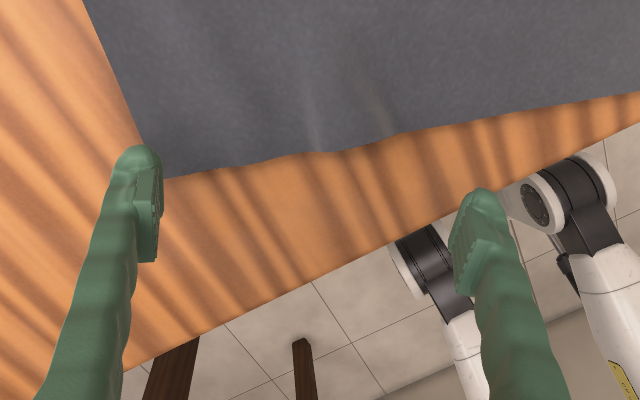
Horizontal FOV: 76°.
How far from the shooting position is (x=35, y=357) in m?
0.248

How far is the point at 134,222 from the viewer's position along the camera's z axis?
130 mm

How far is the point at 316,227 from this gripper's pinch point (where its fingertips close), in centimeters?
5.7

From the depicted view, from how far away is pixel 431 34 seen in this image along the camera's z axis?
0.619 feet

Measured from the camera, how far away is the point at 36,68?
0.179m

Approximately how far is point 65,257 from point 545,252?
134.1 centimetres

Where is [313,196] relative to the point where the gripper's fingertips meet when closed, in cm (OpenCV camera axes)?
(-0.1, -0.2, 4.6)

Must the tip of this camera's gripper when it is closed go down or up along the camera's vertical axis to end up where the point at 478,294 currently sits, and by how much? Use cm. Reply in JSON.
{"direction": "down", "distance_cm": 3.3}

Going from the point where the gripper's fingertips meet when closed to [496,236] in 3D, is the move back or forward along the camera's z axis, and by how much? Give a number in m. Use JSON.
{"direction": "back", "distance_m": 0.030}

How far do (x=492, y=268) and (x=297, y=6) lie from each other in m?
0.133

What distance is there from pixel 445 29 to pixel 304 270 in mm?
150

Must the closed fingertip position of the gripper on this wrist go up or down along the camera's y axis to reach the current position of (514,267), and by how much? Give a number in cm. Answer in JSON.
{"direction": "down", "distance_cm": 2.2}

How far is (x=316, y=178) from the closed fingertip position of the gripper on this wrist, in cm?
4.3

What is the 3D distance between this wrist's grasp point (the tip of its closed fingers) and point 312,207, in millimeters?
49

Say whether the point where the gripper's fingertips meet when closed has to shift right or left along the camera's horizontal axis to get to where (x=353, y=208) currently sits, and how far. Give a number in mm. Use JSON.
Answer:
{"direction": "right", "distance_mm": 22}

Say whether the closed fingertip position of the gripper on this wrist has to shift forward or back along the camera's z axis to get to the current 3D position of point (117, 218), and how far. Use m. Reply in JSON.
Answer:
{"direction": "back", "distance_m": 0.053}

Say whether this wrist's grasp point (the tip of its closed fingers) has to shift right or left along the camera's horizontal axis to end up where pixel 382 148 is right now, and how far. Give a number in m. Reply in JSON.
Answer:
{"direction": "right", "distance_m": 0.036}

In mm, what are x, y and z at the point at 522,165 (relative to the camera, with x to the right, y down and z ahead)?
(115, -20, 230)

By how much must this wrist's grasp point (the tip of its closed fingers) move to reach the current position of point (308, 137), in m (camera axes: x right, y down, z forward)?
(-0.003, -0.030, 0.023)

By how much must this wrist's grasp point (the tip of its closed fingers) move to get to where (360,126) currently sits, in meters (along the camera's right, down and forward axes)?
(0.021, -0.034, 0.012)
